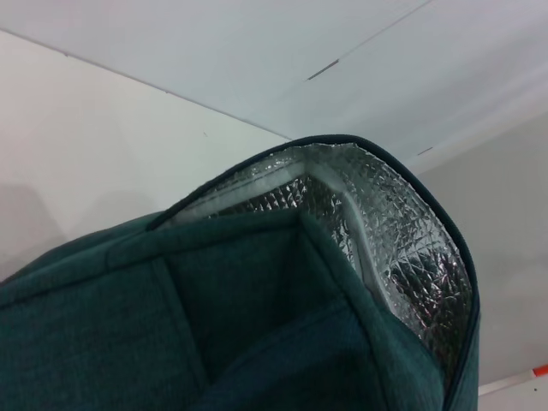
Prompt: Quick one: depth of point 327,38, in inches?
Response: 21.8 in

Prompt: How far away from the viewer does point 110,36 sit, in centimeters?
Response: 41.9 cm

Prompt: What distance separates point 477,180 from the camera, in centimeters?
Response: 142.0 cm

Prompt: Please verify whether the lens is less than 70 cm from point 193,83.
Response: yes

